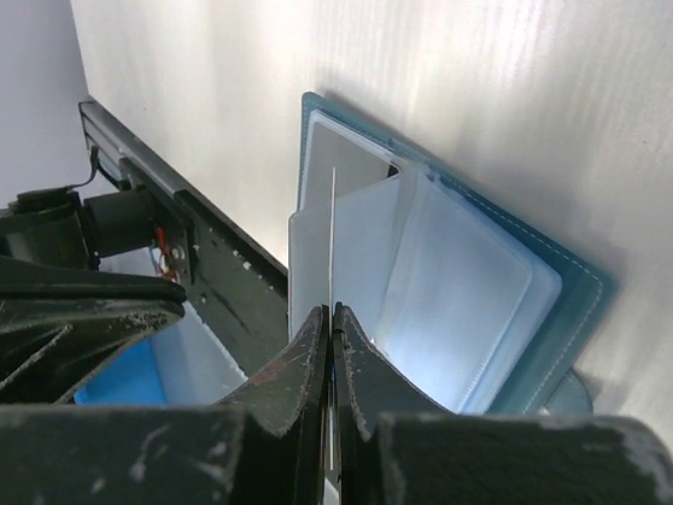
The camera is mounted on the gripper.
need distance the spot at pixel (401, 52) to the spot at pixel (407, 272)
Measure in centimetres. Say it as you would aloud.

Nine centimetres

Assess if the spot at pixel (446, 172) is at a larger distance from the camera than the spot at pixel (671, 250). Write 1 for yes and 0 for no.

1

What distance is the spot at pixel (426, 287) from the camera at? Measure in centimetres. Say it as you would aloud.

Nineteen centimetres

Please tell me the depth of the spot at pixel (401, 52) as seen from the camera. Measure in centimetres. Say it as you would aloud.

Eighteen centimetres

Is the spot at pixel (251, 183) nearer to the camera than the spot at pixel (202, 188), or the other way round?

The spot at pixel (251, 183)

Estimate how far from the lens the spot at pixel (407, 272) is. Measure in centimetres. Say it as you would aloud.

Twenty centimetres

